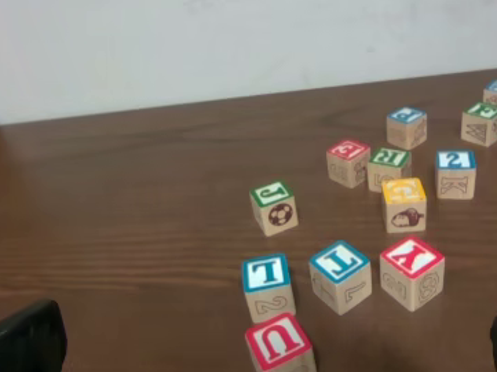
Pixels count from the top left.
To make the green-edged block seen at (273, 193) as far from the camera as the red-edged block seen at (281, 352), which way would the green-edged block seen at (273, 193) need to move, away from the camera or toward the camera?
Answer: toward the camera
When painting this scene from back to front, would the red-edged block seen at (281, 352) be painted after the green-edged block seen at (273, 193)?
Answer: yes
